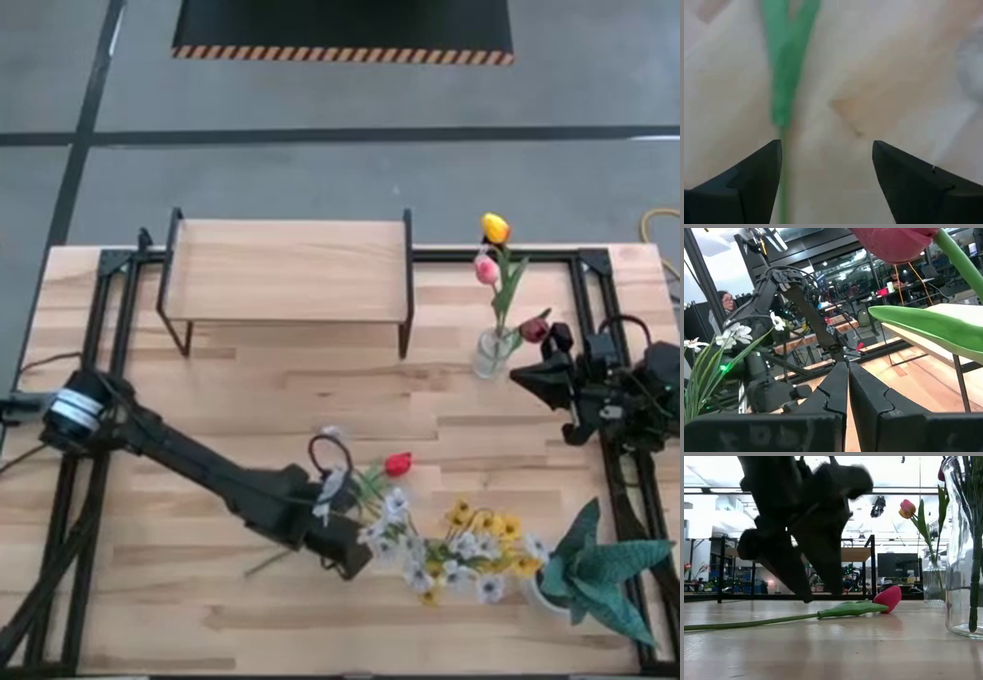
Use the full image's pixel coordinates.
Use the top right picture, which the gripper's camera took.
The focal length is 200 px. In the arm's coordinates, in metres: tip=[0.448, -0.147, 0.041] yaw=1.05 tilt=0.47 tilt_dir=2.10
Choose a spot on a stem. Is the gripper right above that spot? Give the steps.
Stem: pixel (786, 81)
Spot straight below the gripper: (813, 143)
Error right in the picture ≈ -0.019 m
Error up in the picture ≈ 0.043 m
Picture right, in the arm's axes = (cos(yaw), sin(yaw)) = (cos(1.05), sin(1.05)) = (0.498, 0.867)
Picture up, in the arm's axes = (-sin(yaw), cos(yaw)) = (-0.867, 0.498)
Move = error right · picture right + error up · picture up = -0.019 · (0.498, 0.867) + 0.043 · (-0.867, 0.498) = (-0.047, 0.005) m
New position = tip + move = (0.448, -0.147) + (-0.047, 0.005) = (0.401, -0.142) m
Length of the move = √((-0.047)² + 0.005²) = 0.047 m
Lined up (within 0.02 m)? 0.047 ≥ 0.02, so no
